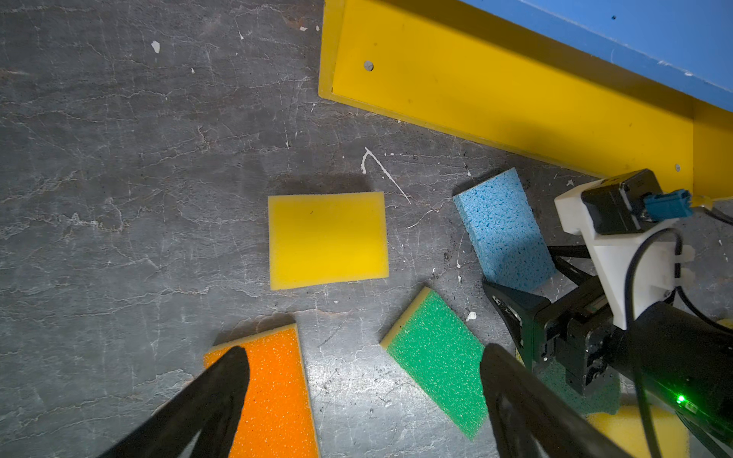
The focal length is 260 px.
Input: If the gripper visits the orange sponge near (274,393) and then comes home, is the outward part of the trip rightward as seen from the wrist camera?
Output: no
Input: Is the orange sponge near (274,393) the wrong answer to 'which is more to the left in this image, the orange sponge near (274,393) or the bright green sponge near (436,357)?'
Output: no
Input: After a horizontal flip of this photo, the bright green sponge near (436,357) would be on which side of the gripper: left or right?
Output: left
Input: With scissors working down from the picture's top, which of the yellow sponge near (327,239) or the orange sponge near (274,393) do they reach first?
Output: the yellow sponge
